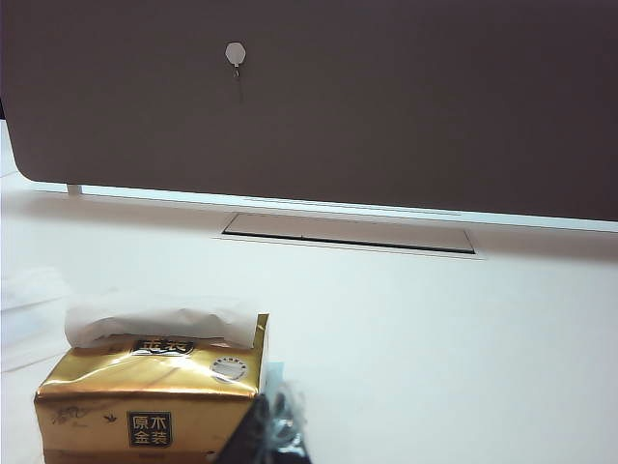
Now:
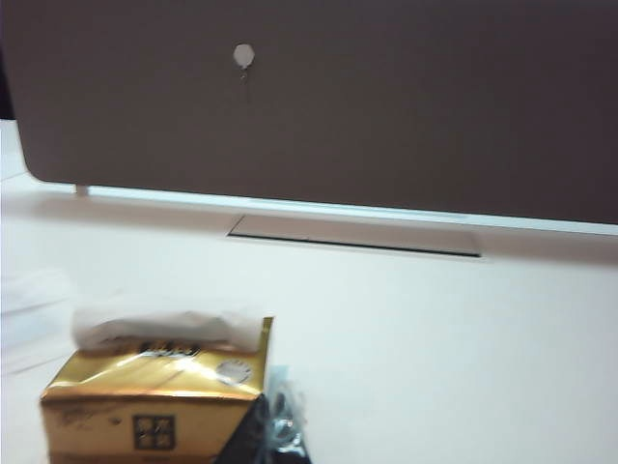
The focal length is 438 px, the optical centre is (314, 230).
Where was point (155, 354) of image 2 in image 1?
[150, 351]
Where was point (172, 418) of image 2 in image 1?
[168, 415]
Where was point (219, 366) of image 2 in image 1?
[214, 364]
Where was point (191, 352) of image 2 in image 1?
[186, 349]
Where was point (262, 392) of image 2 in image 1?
[261, 391]
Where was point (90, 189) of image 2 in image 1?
[82, 189]
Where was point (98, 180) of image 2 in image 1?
[91, 179]
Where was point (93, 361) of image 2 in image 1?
[87, 359]
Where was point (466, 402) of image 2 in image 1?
[461, 397]
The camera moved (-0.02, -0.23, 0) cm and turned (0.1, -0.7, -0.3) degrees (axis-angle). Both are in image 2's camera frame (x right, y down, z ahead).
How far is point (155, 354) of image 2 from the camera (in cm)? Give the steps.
Same point in image 1: (150, 351)
Lens distortion: small
Without the rotation = (150, 351) rotated by (-0.1, 0.7, 0.3) degrees = (155, 350)
Disparity in y = 350 - 354 = -4 px, too small to triangulate
Estimated depth ≈ 28.9 cm
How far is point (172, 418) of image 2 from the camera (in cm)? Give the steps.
Same point in image 1: (168, 415)
Lens distortion: small
Without the rotation = (168, 415) rotated by (-0.1, 0.7, 0.3) degrees = (173, 414)
Disparity in y = 414 - 418 = -4 px, too small to triangulate
Estimated depth ≈ 26.7 cm
